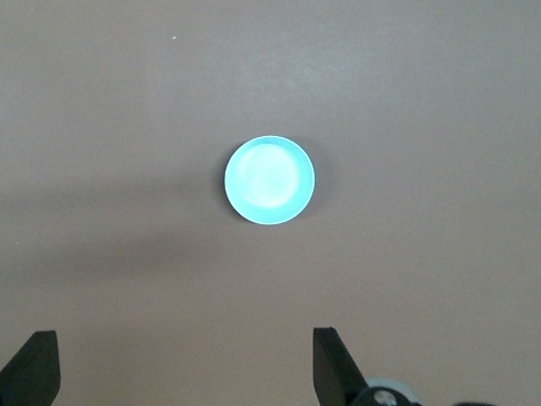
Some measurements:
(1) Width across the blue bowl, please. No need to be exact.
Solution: Approximately 5 inches
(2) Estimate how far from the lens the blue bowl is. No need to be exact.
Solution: Approximately 24 inches
